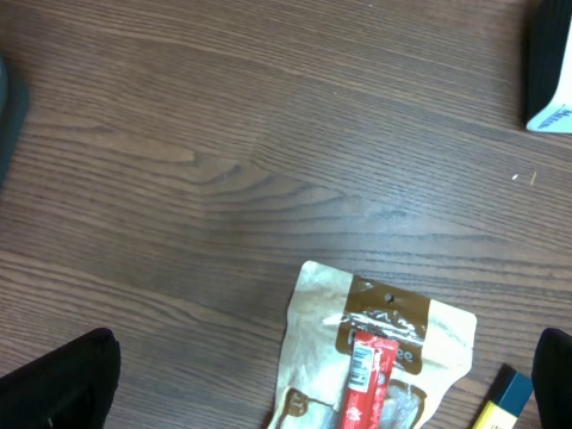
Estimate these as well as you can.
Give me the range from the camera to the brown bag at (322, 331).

30.4 cm

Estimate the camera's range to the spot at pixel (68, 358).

7.9 cm

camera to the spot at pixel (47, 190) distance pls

34.4 cm

